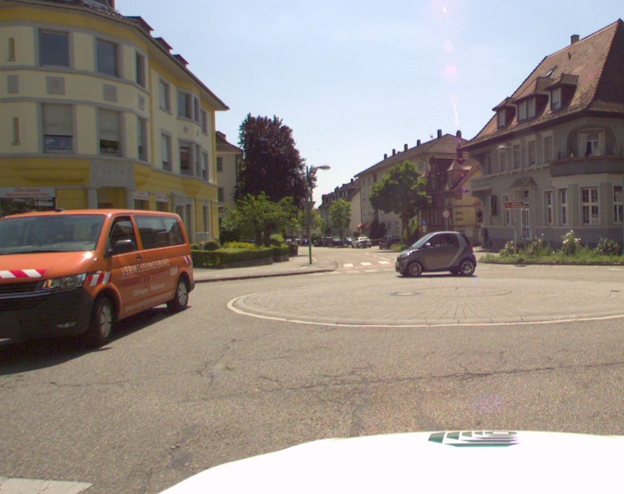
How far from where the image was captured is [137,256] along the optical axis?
981cm

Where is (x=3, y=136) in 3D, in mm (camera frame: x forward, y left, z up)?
(26299, 11836, 4514)

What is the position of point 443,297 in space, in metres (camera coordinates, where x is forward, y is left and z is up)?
(11.26, -2.82, -1.08)

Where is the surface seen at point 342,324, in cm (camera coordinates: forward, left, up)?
(849, -55, -117)

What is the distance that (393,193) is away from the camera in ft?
177

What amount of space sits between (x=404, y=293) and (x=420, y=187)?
1702 inches

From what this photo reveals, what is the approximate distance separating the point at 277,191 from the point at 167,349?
5276cm

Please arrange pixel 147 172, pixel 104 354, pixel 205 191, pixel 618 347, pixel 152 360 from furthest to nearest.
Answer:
pixel 205 191, pixel 147 172, pixel 104 354, pixel 152 360, pixel 618 347

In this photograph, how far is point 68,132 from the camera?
86.7ft

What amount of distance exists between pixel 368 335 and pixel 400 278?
32.4 ft

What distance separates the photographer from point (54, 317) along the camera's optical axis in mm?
8168

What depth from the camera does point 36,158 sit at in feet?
85.3

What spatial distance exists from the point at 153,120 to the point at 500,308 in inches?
1072

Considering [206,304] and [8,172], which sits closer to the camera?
[206,304]

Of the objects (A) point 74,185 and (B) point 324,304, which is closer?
(B) point 324,304

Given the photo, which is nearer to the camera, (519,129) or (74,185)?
(74,185)

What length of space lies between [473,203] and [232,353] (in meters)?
46.4

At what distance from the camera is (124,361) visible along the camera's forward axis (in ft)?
24.3

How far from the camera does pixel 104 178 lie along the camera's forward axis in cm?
2701

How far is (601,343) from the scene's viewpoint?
19.7ft

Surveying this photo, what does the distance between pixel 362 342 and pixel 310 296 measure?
18.1 ft

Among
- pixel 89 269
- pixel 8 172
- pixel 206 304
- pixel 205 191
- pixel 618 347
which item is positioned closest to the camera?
pixel 618 347

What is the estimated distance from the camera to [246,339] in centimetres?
802
